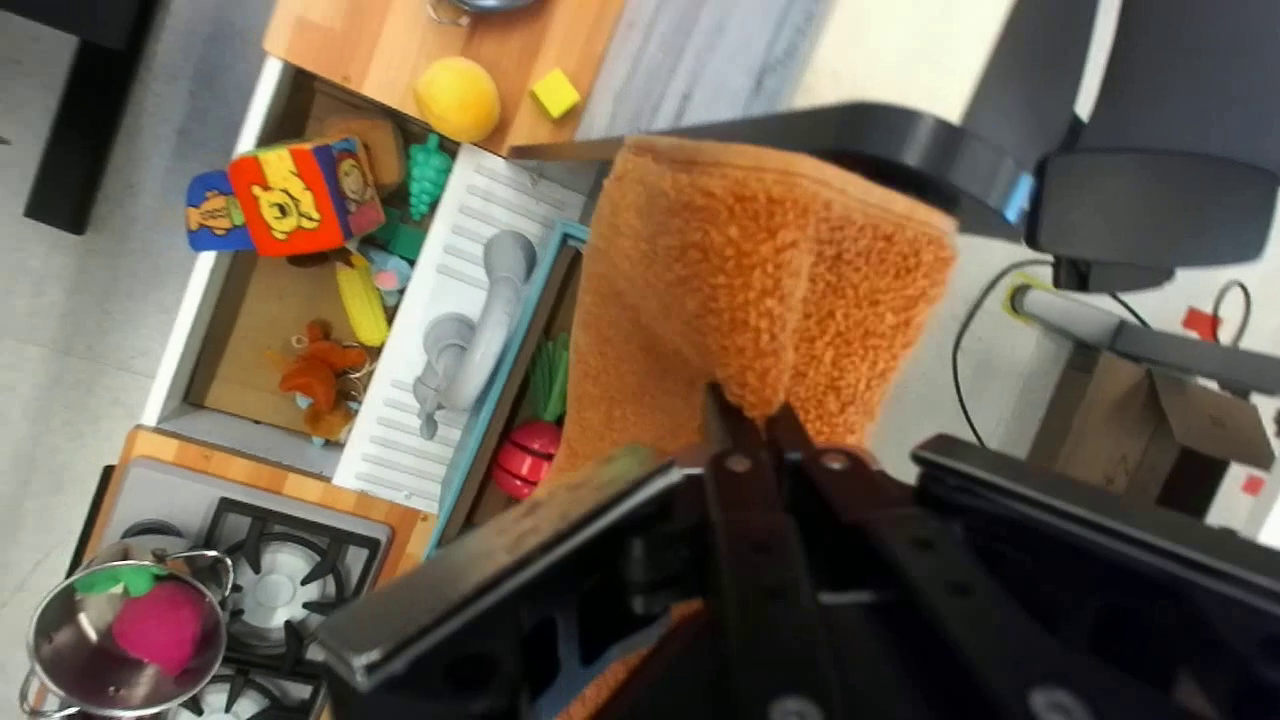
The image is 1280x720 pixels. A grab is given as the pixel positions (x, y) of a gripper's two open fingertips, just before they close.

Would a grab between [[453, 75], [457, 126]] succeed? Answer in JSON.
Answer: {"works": false, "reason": "too_narrow"}

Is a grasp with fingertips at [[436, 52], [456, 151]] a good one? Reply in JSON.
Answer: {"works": true}

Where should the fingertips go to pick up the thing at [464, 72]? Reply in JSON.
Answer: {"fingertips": [[404, 76], [508, 127]]}

